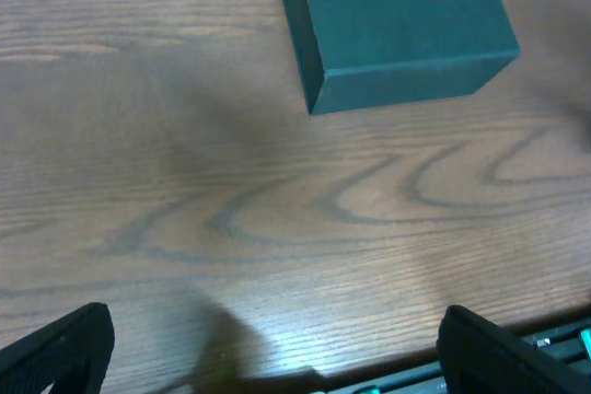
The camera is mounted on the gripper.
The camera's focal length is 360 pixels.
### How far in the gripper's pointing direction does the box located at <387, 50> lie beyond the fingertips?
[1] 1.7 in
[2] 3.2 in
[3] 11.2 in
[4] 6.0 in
3

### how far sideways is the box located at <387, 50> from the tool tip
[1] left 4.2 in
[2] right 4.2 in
2

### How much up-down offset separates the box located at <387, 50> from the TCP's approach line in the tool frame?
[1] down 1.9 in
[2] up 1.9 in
2

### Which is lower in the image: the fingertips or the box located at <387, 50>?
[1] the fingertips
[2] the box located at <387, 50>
1

